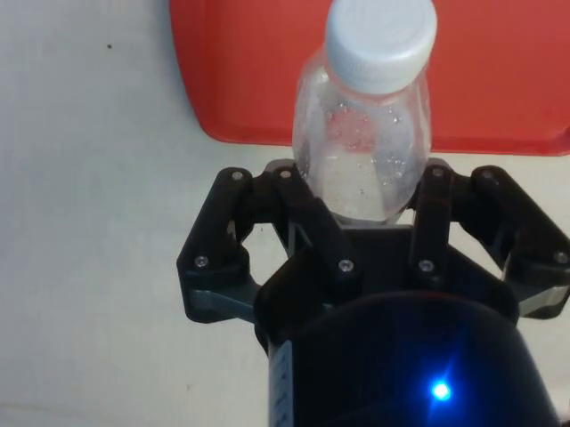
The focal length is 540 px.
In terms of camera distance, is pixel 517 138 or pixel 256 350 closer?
pixel 517 138

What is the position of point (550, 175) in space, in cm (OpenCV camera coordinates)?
(25.7, -4.6, 53.2)

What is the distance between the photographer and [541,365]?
73.9 centimetres

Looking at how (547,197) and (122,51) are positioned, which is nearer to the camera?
(122,51)

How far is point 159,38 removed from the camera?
39.2 cm

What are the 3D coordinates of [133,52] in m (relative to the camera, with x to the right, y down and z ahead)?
(-0.111, -0.123, 0.395)

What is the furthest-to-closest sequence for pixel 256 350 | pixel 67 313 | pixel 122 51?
pixel 256 350, pixel 67 313, pixel 122 51

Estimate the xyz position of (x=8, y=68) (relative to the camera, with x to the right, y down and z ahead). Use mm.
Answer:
(-198, -110, 388)

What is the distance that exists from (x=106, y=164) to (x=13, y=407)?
0.350m

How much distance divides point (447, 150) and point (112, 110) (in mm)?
282

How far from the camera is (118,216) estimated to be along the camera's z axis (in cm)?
48.0

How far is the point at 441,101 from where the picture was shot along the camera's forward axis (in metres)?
0.460

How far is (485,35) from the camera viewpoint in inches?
16.86

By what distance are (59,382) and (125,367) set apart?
0.073 m

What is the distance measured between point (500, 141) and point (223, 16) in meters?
0.271

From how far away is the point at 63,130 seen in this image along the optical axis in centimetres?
42.3

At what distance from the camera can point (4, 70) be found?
389mm

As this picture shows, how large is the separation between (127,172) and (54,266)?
12.6 cm

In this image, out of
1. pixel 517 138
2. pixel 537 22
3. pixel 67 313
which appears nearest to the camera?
pixel 537 22

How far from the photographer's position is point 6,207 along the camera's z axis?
1.499ft

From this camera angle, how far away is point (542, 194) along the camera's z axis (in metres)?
0.545

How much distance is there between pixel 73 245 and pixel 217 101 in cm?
19.3

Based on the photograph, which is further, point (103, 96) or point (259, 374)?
point (259, 374)
